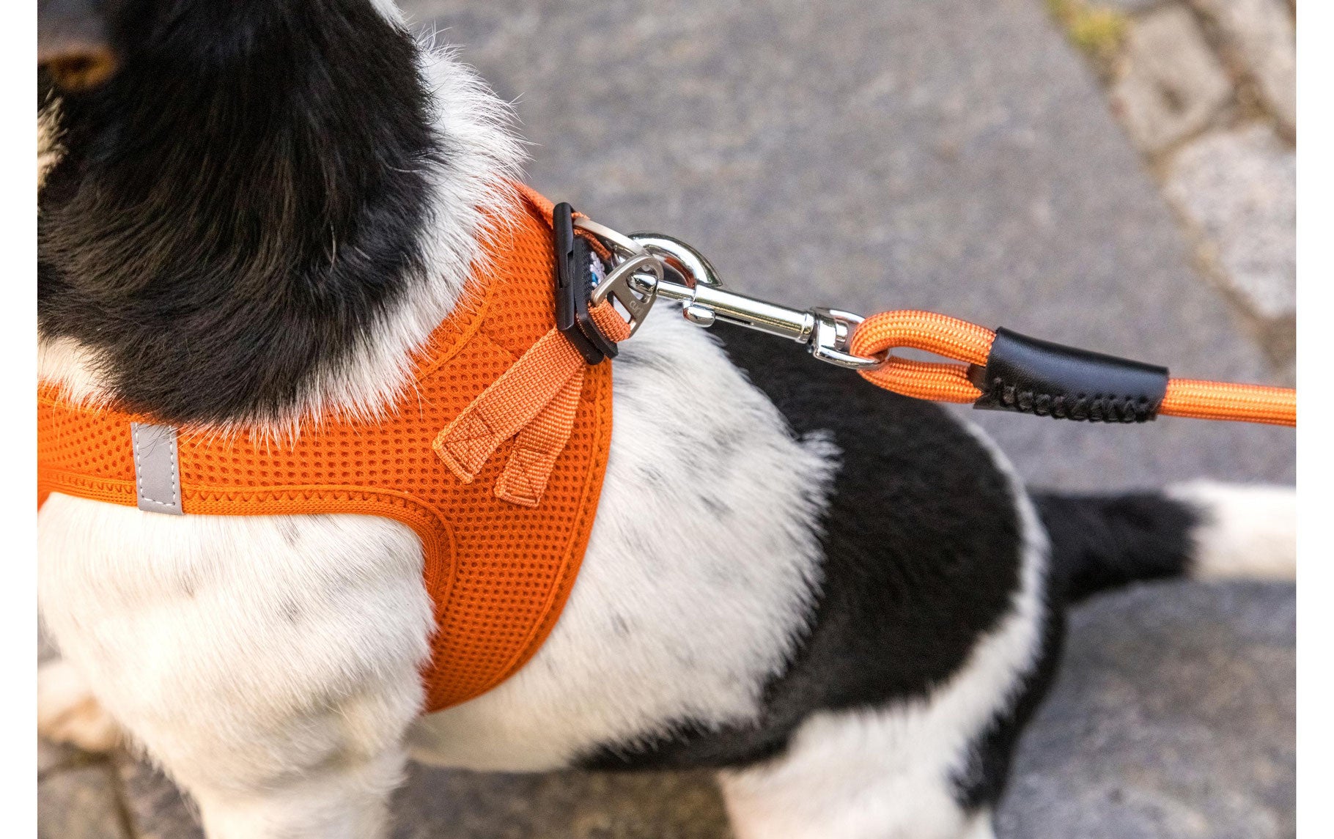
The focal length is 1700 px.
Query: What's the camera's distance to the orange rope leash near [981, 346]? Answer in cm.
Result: 46.7cm
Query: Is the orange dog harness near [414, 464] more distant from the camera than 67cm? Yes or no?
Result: No
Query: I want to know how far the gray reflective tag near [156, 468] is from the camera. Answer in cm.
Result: 42.0cm
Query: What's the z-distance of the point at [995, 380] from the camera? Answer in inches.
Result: 18.5in
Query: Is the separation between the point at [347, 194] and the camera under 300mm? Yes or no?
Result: No
